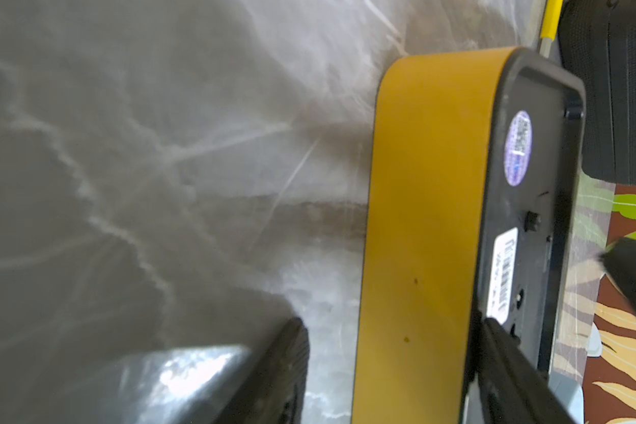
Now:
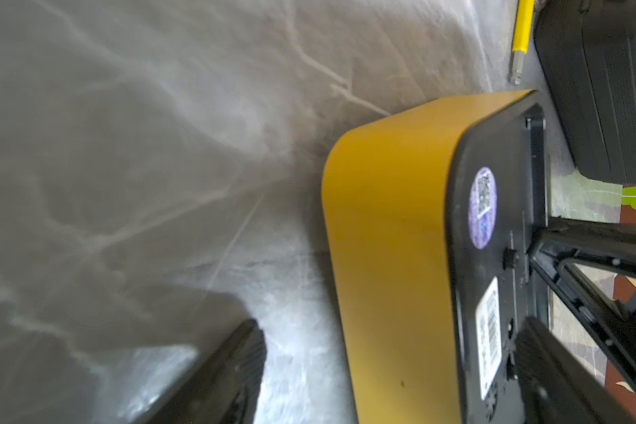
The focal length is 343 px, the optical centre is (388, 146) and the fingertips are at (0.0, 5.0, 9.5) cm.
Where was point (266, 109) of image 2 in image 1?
[331, 48]
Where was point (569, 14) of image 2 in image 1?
[595, 7]
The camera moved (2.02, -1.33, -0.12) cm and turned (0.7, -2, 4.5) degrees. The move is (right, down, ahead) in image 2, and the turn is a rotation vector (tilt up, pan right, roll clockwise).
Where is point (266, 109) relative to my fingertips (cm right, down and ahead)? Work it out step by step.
Same point in image 1: (331, 48)
Lens distortion: small
Without the rotation = (331, 48) rotated by (-0.7, 2, -4.5) degrees = (336, 57)
Disparity in x = 336 - 266 = 70 px
Pixels from centre = 336 - 388 = -52 px
Depth = (focal length × move right - pixels from centre × move ahead) / disparity = (343 × 2.02 - (-52) × (-0.12)) / 70 = (692.86 - 6.24) / 70 = 686.62 / 70 = 9.8 cm
Right of the camera = (x - centre x) × depth / focal length = (266 - 388) × 9.8 / 343 = -3.5 cm
Down from the camera = (y - centre y) × depth / focal length = (109 - 146) × 9.8 / 343 = -1.1 cm
Offset = (right, down, depth) - fingertips = (-3.5, -1.1, 9.8) - (0.0, 5.0, 9.5) = (-3.5, -6.1, 0.3) cm
Between the fingers? no
